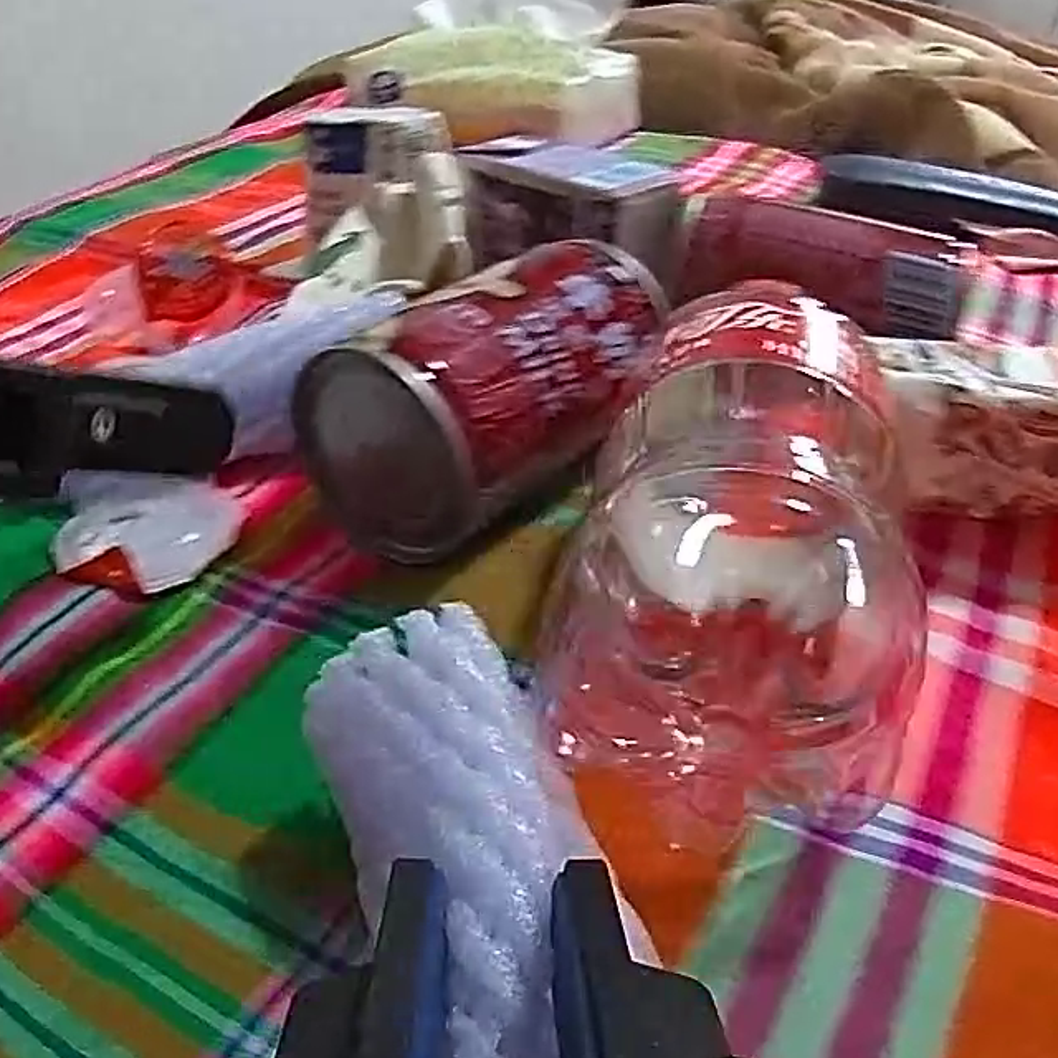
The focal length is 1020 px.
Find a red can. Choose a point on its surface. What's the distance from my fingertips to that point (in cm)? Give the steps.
Where the fingertips would meet: pixel (488, 924), depth ~ 12.9 cm
Red can: pixel (501, 379), depth ~ 20.2 cm
Forward = object depth - fingertip depth = 20.2 - 12.9 = 7.3 cm
Right of the fingertips ~ 0.3 cm
Down from the fingertips ~ -9.0 cm
Total distance = sqrt(forward**2 + right**2 + down**2) = sqrt(7.3**2 + 0.3**2 + (-9.0)**2) = 11.6 cm
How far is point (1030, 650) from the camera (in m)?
0.199
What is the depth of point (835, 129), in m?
0.576
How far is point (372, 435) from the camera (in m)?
0.208
